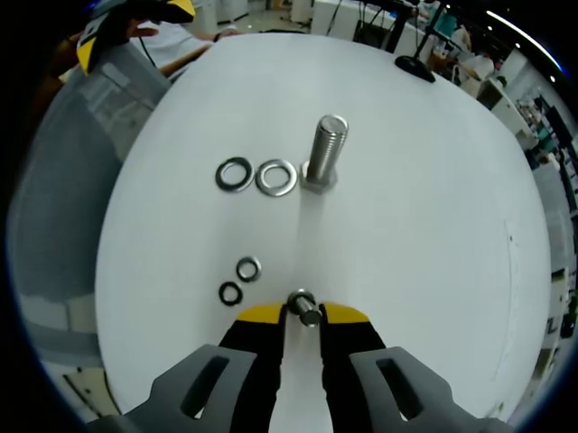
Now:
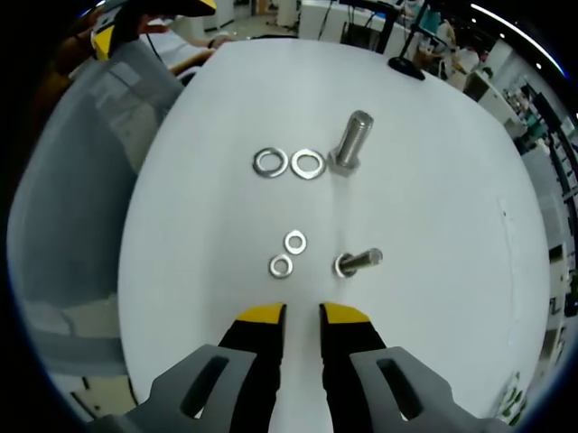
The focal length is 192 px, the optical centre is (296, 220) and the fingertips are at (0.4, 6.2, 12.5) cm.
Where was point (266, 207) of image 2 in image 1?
[225, 226]
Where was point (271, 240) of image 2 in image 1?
[226, 263]
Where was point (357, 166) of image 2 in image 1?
[333, 182]
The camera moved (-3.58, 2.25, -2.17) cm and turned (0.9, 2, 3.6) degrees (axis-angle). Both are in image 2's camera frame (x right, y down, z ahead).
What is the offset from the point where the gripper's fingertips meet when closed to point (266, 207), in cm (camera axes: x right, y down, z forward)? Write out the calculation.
In image 1: (225, 226)
Lens distortion: too large to triangulate
Estimated depth ~ 16.5 cm
Right of the camera = (x - centre x) * depth / focal length = (266 - 296) * 16.5 / 192 = -2.6 cm
Down from the camera = (y - centre y) * depth / focal length = (207 - 220) * 16.5 / 192 = -1.1 cm
From the fingertips = (right, down, depth) - fingertips = (-2.6, -1.1, 16.5) - (0.4, 6.2, 12.5) = (-3.0, -7.3, 4.0) cm
If I closed now, would that point be between the fingertips? no
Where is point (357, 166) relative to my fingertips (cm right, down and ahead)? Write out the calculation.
In image 1: (333, 182)
Lens distortion: too large to triangulate
Estimated depth ~ 17.7 cm
Right of the camera ~ 6.0 cm
Down from the camera ~ -5.3 cm
From the fingertips = (right, down, depth) - fingertips = (6.0, -5.3, 17.7) - (0.4, 6.2, 12.5) = (5.6, -11.5, 5.2) cm
If I closed now, would that point be between the fingertips? no
